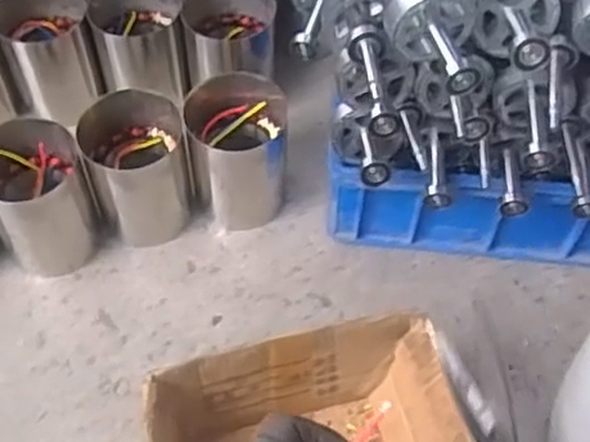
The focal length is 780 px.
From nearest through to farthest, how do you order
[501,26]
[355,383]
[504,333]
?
[501,26], [355,383], [504,333]

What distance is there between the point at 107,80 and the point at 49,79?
76mm

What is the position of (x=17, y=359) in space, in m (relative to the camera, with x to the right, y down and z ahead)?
(-0.318, 0.158, 0.885)

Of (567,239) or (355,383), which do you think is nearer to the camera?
(355,383)

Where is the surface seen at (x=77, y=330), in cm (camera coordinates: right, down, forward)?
(-25.3, 12.8, 90.4)

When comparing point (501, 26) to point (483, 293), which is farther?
point (483, 293)

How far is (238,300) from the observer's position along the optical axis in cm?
94.1

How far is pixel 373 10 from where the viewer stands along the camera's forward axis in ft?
2.532

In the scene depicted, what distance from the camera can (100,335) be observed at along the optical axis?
0.902 meters

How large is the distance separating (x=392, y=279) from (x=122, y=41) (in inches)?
18.04

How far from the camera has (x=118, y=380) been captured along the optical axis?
871 mm

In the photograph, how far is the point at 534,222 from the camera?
93.9 cm

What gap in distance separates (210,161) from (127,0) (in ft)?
0.901

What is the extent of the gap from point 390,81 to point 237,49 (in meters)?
0.304

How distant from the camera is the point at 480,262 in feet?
3.186

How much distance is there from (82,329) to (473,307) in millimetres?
459

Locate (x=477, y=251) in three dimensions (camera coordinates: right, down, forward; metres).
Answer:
(0.222, 0.037, 0.967)

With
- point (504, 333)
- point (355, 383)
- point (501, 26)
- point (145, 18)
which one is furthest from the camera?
point (145, 18)

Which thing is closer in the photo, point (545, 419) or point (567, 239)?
point (545, 419)

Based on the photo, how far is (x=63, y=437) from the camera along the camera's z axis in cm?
83.4

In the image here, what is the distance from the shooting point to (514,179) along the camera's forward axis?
0.845 metres

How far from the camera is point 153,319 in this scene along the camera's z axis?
35.98 inches

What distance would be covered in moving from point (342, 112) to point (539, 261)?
323 millimetres
